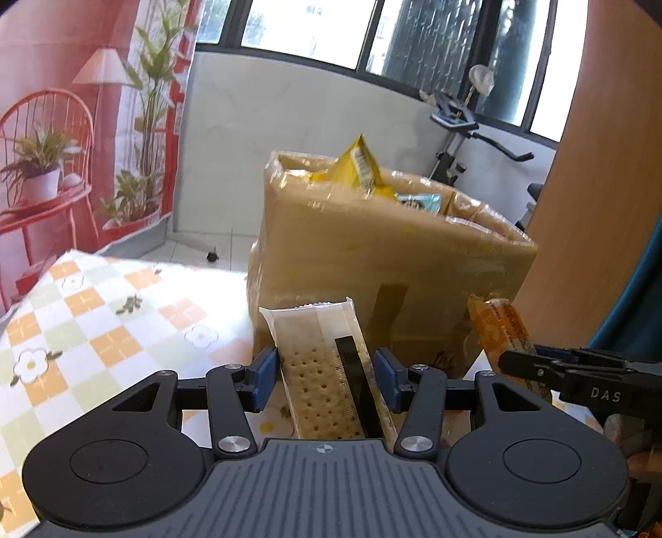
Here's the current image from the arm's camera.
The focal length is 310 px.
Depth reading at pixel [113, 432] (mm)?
Approximately 53 millimetres.
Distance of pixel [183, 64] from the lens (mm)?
941 millimetres.
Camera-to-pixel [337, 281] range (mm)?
Its depth is about 257 millimetres.
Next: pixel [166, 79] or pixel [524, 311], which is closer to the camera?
Pixel [524, 311], by the look of it.
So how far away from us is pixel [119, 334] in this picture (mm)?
Looks like 314 millimetres.
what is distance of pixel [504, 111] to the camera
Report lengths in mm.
It's about 1381 millimetres away.
